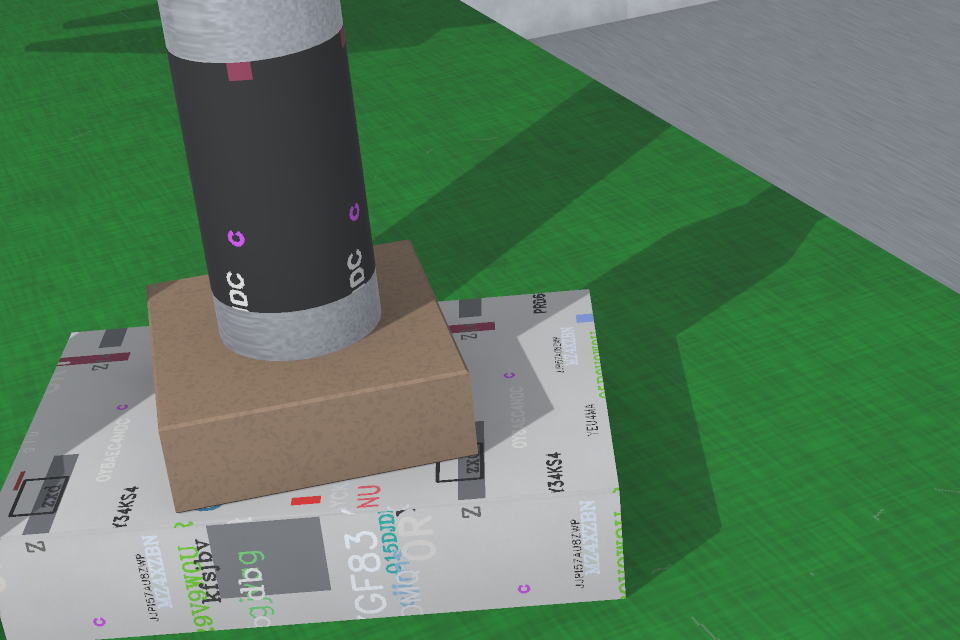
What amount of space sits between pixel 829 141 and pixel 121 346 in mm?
2324

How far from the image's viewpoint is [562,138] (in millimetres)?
746

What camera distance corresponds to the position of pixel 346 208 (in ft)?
1.45

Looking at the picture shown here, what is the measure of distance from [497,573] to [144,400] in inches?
4.96

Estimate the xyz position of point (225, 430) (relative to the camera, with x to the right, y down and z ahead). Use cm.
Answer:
(-6.7, 2.9, 42.9)

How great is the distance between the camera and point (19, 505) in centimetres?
44.8

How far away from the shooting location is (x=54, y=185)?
75.1 centimetres

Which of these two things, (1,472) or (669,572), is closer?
(669,572)

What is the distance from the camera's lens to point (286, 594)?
0.44m

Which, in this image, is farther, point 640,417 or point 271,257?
point 640,417

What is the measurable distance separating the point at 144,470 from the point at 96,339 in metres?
0.09

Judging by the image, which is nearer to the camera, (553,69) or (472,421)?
(472,421)

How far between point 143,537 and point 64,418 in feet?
0.23

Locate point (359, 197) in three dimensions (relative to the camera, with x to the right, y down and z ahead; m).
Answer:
(-0.033, -0.033, 0.446)

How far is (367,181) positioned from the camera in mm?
722

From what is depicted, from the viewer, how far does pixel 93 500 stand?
1.468ft

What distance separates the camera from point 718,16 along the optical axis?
3.36 meters

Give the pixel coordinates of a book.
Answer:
(327, 540)
